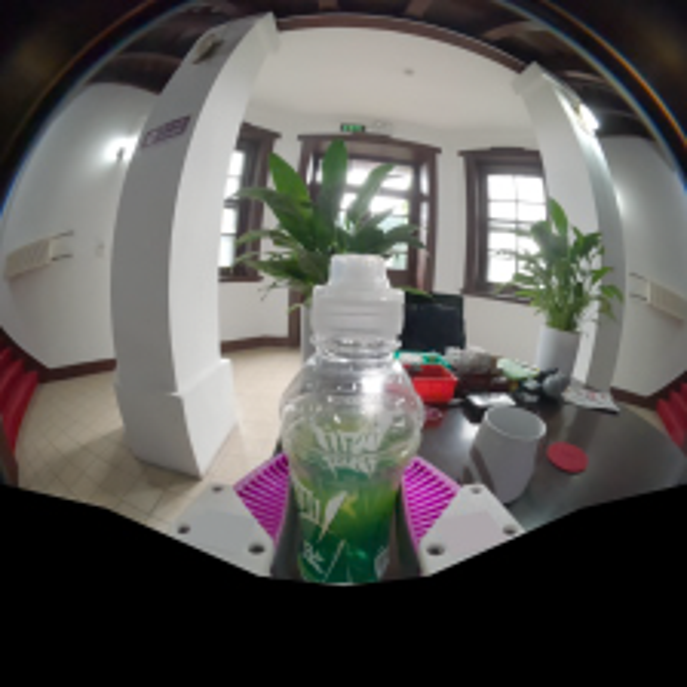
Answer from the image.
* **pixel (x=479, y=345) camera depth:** 129.6 inches
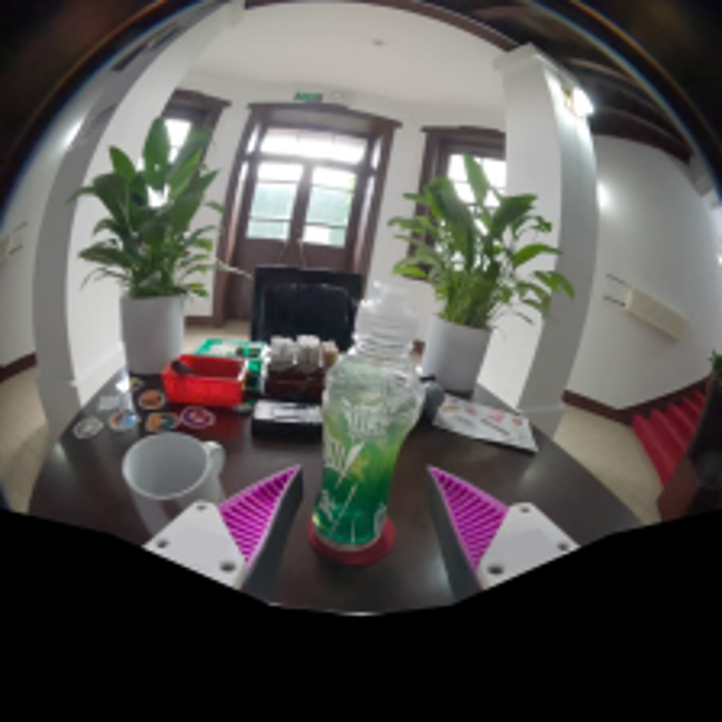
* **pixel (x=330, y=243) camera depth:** 136.7 inches
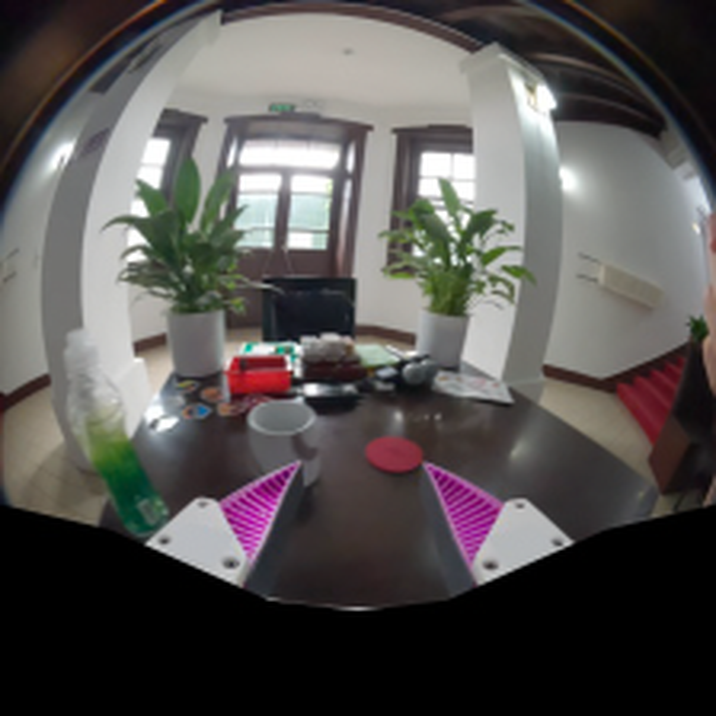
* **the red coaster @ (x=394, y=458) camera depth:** 15.9 inches
